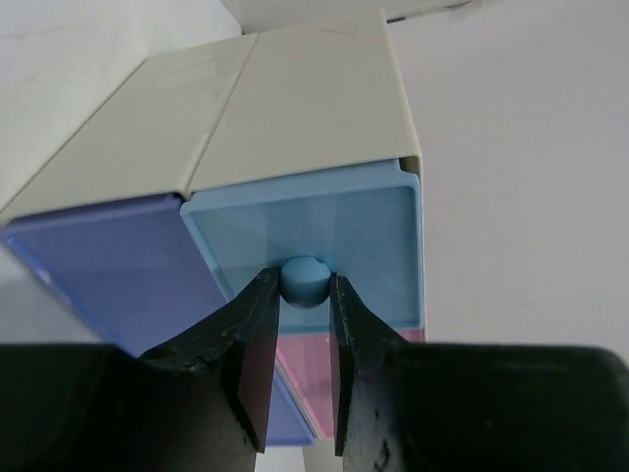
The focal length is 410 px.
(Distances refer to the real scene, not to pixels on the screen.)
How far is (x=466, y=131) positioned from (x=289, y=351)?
41.8 centimetres

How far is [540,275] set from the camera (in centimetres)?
50.3

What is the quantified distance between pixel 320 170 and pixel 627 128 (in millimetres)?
510

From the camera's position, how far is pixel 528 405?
0.031 meters

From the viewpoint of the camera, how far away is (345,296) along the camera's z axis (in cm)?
11.6

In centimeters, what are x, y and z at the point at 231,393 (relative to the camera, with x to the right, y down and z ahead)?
(-1.5, 2.8, 7.3)

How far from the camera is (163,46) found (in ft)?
0.999

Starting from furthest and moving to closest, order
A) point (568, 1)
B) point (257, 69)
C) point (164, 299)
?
point (568, 1) > point (257, 69) > point (164, 299)

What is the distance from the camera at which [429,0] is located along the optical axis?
0.477 meters

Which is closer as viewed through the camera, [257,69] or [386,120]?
[386,120]

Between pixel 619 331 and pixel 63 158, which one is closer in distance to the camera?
pixel 63 158

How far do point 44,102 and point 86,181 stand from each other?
0.214 ft

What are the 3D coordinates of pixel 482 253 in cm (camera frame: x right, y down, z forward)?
(21.5, 2.2, 51.5)

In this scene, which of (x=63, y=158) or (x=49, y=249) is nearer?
(x=49, y=249)

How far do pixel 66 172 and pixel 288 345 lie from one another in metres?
0.120

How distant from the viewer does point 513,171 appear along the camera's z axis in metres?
0.499

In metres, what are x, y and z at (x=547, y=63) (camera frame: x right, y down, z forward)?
(0.280, -0.208, 0.479)

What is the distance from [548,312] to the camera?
0.505m

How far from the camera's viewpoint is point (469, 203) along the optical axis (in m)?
0.513

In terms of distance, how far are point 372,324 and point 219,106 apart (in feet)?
0.423

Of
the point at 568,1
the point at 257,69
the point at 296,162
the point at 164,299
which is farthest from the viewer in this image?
the point at 568,1

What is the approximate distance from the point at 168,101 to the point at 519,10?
47.2 cm

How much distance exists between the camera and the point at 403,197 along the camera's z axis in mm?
123
